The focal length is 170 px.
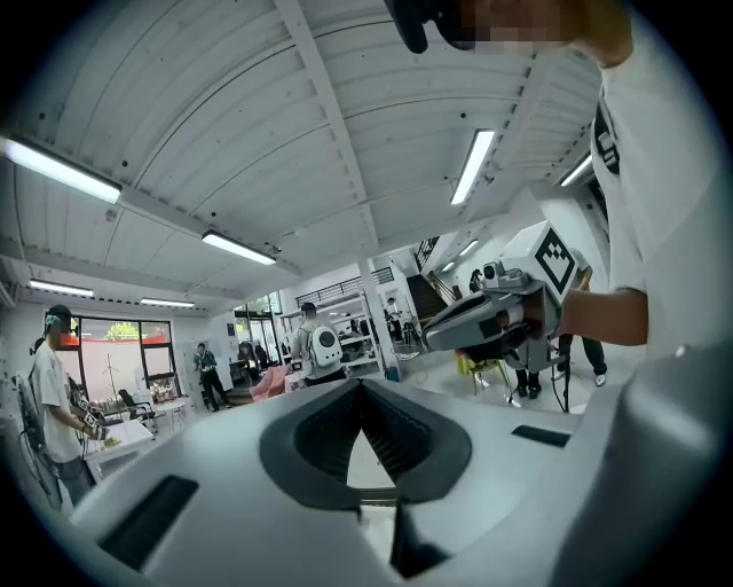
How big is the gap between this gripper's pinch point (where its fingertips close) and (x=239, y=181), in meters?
2.111

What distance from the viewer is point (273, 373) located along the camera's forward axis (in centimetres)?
307.8

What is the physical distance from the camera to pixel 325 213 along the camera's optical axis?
91.95 inches

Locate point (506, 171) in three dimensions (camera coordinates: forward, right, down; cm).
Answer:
(195.3, 232.3, -196.6)

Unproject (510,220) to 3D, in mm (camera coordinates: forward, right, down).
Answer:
(3215, 3528, -1734)

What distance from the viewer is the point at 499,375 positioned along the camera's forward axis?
1821 mm

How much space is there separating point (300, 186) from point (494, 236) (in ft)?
16.020

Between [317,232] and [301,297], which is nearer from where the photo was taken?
[317,232]

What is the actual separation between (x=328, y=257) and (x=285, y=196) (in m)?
2.049

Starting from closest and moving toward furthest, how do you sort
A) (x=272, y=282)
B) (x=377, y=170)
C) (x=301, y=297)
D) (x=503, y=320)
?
(x=503, y=320)
(x=377, y=170)
(x=272, y=282)
(x=301, y=297)

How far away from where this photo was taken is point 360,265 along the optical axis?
3.717m

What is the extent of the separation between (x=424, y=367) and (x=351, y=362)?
1.479 meters

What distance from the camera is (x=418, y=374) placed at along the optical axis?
117.12 inches

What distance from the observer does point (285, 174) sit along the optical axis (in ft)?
4.896

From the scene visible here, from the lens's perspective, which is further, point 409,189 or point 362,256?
point 362,256

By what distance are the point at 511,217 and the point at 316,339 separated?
4.798 m

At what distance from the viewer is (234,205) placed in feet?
5.230

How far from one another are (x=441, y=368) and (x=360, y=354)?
60.55 inches

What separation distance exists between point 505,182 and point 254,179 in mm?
3870

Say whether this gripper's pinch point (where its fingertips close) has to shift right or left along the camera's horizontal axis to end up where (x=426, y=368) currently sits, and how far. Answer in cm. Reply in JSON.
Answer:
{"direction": "right", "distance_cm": 122.8}

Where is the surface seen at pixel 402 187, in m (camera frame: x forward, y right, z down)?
(2.177, 0.559, -1.486)

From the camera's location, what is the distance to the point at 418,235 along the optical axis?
140.23 inches

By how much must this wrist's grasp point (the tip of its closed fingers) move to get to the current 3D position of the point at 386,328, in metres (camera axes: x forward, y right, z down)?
(3.317, 0.470, 0.665)

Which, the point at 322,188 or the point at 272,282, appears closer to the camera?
the point at 322,188

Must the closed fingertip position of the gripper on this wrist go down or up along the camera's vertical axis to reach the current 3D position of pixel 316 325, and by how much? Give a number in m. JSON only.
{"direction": "down", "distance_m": 0.313}

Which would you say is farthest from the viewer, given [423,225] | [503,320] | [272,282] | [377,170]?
[272,282]

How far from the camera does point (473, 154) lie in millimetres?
1249
